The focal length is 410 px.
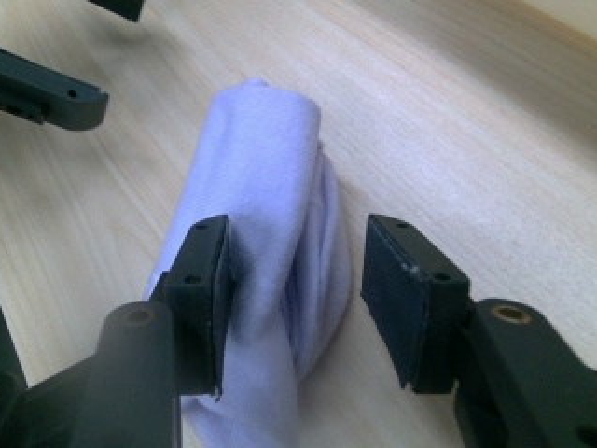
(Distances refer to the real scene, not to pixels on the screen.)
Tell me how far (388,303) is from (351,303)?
3.9cm

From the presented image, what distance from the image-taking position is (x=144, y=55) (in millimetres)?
184

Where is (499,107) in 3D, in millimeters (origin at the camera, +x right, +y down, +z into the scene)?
(58, -34, 123)

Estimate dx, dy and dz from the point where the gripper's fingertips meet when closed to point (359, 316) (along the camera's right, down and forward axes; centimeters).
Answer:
(1.9, 2.1, 1.0)

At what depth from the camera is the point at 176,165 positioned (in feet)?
0.531

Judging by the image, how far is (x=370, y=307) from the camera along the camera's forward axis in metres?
0.098

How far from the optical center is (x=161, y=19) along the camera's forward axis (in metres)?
0.186

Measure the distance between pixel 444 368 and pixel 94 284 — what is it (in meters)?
0.140

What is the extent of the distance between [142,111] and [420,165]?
0.122 meters

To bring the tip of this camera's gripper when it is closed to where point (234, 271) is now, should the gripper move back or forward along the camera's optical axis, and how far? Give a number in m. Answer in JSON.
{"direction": "back", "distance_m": 0.026}

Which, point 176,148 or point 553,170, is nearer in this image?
point 553,170

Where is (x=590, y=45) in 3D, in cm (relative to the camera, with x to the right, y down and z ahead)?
(8.0, -4.9, 11.8)

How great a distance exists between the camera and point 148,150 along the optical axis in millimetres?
169

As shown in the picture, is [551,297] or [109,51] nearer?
[551,297]

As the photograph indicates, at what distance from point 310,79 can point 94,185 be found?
10.6cm

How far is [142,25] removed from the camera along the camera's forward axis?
0.621 feet

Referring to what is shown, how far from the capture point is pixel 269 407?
0.083 metres

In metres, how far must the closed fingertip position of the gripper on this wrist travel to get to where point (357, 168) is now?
0.038

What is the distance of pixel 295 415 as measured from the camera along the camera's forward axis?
88mm

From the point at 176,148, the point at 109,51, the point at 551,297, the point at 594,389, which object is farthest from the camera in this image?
the point at 109,51

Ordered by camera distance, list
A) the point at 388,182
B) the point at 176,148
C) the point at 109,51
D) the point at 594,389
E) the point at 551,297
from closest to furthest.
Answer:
the point at 594,389 → the point at 551,297 → the point at 388,182 → the point at 176,148 → the point at 109,51

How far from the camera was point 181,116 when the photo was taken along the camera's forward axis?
167 mm

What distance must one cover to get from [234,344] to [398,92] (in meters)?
0.097

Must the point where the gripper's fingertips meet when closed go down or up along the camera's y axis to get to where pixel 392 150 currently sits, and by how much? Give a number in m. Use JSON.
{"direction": "up", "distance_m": 0.030}

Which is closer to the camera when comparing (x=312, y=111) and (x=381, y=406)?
(x=312, y=111)

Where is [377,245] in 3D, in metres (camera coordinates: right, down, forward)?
(0.017, 0.005, 0.091)

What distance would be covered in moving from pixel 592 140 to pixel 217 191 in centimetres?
9.9
